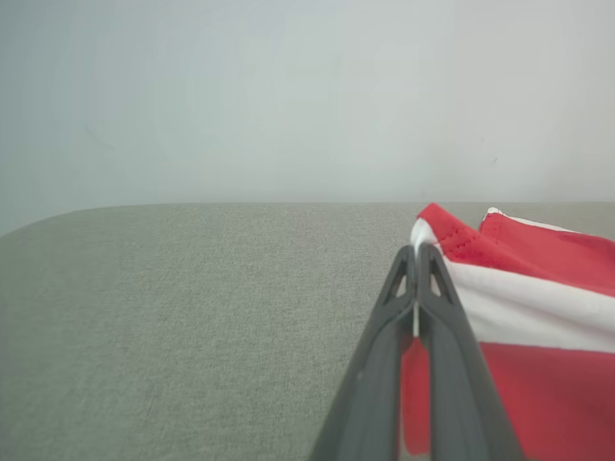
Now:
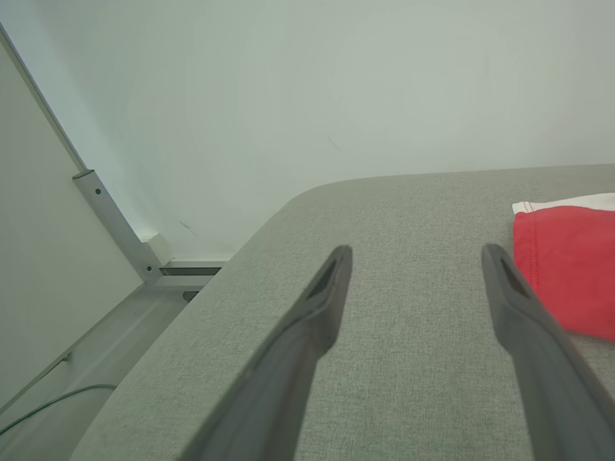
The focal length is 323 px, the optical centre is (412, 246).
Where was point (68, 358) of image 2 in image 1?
out of view
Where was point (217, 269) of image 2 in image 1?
out of view
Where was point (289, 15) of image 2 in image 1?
out of view
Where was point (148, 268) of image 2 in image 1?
out of view
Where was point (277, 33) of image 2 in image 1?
out of view
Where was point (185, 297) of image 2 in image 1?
out of view
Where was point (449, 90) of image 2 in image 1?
[287, 88]
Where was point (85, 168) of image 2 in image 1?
out of view
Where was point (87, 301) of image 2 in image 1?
out of view
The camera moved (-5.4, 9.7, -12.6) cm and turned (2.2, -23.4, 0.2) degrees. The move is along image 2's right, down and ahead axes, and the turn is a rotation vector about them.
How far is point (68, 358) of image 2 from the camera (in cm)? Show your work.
In image 1: out of view, so can't triangulate
Estimated depth ~ 71.0 cm
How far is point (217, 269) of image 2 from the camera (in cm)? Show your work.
In image 1: out of view, so can't triangulate
Estimated depth ~ 89.7 cm
